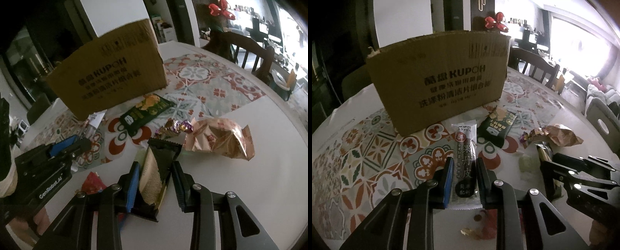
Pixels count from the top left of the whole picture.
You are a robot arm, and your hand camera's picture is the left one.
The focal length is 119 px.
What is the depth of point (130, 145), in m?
0.17
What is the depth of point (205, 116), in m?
0.17
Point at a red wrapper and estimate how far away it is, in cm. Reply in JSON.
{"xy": [93, 181], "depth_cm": 13.1}
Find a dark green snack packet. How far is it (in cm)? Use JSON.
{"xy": [146, 115], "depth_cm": 18.8}
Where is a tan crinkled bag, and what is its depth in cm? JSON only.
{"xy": [219, 140], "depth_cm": 10.9}
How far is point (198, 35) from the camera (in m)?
1.67
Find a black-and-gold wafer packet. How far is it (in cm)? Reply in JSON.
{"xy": [157, 173], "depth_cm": 11.2}
